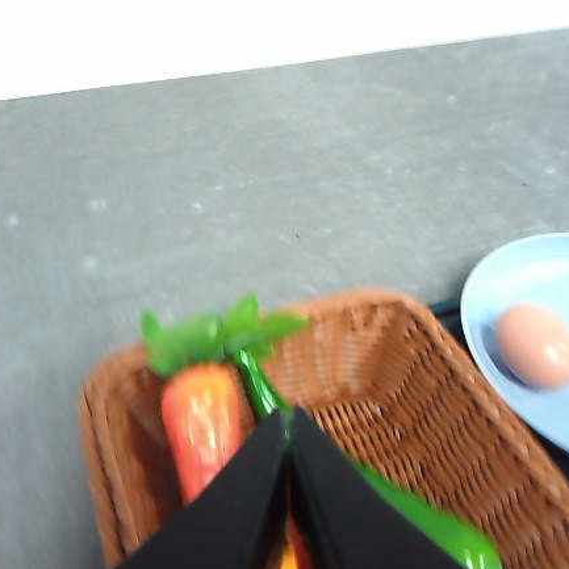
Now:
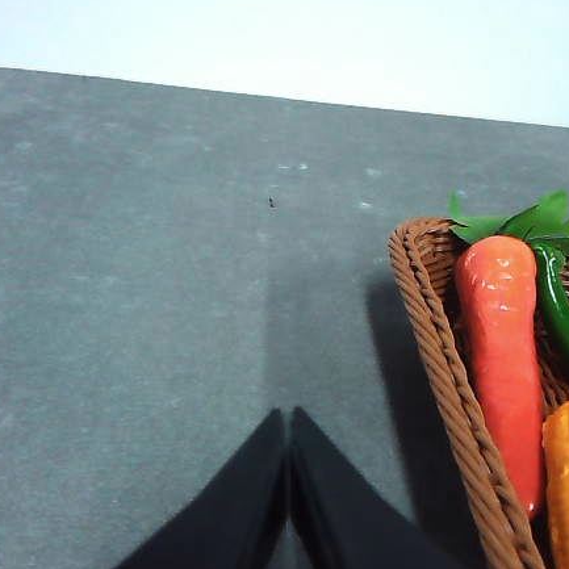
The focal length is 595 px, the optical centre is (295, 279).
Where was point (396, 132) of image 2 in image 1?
[121, 124]
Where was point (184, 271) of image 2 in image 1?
out of view
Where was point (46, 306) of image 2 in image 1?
out of view
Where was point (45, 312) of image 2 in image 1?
out of view
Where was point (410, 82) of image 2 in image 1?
[124, 53]
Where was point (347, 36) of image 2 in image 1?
[29, 19]
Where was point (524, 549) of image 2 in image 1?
out of view
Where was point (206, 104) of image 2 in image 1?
out of view
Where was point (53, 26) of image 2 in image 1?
out of view
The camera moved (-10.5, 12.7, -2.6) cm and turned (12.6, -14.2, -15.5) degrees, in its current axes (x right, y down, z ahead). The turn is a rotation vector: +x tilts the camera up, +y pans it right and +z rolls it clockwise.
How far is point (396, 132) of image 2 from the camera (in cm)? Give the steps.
Match in image 1: (121, 124)
Lens distortion: small
Without the rotation = (121, 124) rotated by (-12.6, 14.2, 15.5) degrees = (302, 242)
Parallax in y = 242 - 132 = 110 px
Pixels from centre = 242 - 279 = -37 px
Depth = (focal length · move down - pixels from centre · move ahead) / parallax = (595 · 12.7 - (-37) · (-2.6)) / 110 = (7556.5 - 96.2) / 110 = 7460.3 / 110 = 67.8 cm
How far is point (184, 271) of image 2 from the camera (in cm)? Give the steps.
Match in image 1: out of view, so can't triangulate
Depth by eye ≈ 38.3 cm
